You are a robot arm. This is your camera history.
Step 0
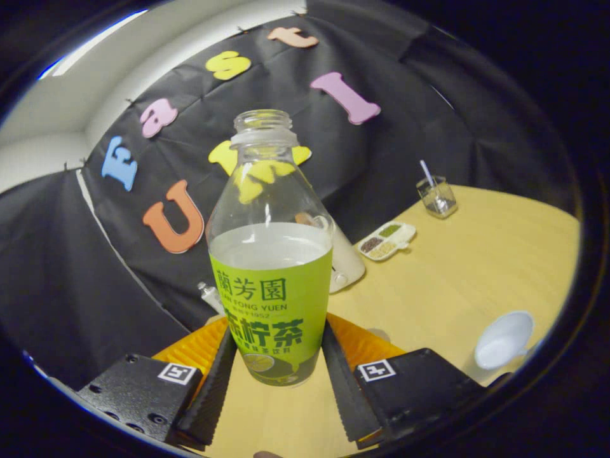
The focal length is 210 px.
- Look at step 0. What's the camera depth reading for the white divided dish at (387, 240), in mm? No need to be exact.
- around 556 mm
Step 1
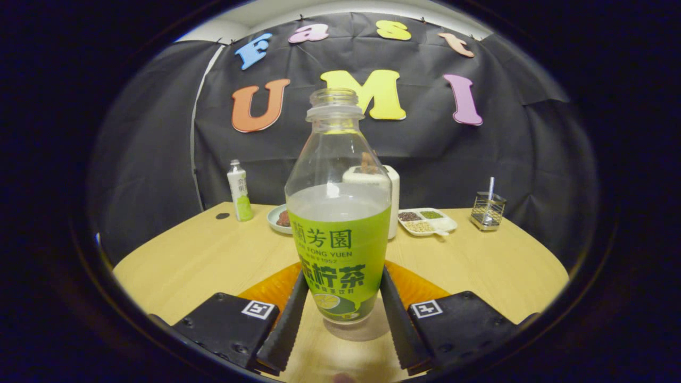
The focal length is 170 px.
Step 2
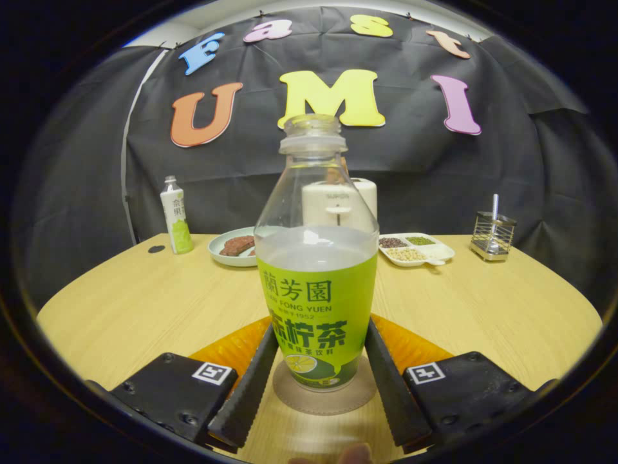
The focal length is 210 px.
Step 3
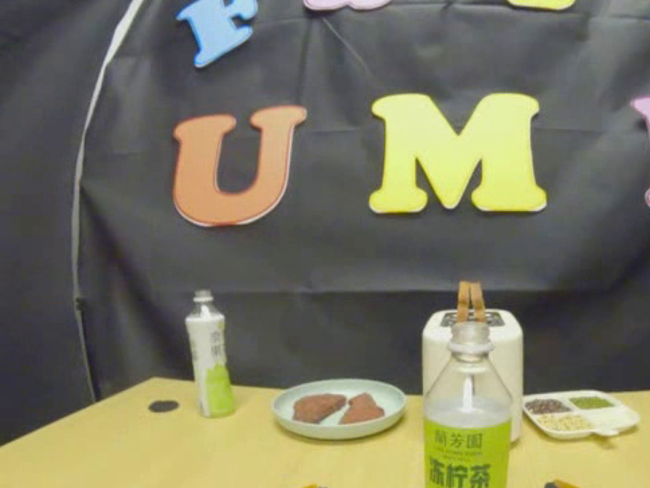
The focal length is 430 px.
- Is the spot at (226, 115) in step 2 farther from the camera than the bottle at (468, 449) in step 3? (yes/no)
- yes
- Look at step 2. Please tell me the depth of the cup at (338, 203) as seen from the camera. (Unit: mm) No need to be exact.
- around 89 mm
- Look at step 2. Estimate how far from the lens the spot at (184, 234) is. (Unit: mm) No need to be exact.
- around 450 mm
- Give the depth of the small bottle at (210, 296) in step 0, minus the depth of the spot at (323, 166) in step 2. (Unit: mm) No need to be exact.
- 466 mm
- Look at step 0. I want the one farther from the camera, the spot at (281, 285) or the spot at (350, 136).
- the spot at (350, 136)
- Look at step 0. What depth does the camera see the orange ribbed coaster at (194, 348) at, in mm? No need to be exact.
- around 80 mm
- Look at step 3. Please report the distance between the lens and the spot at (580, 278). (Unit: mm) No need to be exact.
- around 683 mm
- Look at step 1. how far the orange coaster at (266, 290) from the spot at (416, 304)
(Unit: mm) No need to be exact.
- around 91 mm
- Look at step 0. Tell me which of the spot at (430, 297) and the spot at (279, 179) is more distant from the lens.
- the spot at (430, 297)
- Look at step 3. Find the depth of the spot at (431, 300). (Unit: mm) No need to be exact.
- around 761 mm
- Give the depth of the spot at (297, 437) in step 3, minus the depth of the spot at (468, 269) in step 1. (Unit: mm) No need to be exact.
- 296 mm
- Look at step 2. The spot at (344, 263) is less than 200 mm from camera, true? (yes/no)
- yes
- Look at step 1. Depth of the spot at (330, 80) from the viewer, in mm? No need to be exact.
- around 546 mm
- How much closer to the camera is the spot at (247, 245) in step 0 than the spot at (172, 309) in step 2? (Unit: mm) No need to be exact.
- 170 mm
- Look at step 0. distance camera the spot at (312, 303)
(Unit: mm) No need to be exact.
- around 91 mm
